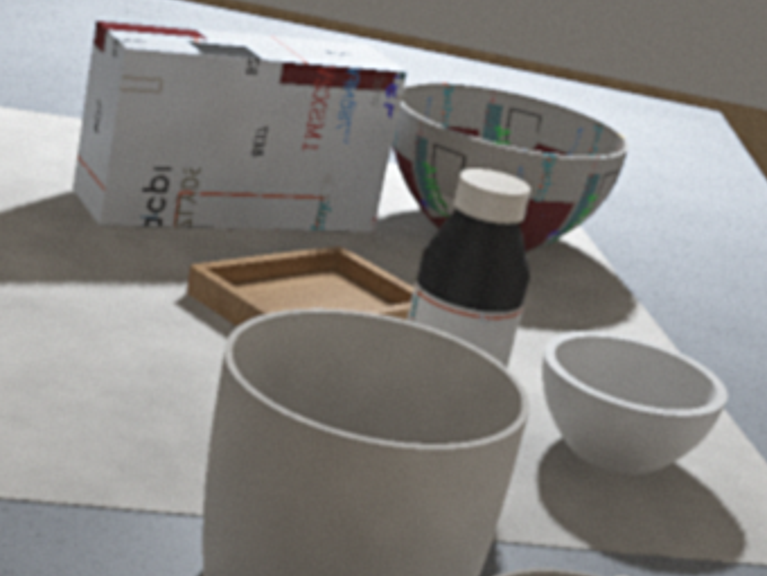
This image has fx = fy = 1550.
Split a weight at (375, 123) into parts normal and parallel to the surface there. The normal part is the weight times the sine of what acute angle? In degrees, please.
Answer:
0°
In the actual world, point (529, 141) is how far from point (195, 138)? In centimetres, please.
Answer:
26 cm
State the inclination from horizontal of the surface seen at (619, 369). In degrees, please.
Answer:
72°
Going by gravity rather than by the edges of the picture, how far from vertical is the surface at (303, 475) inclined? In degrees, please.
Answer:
1°
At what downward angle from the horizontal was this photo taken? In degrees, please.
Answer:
21°
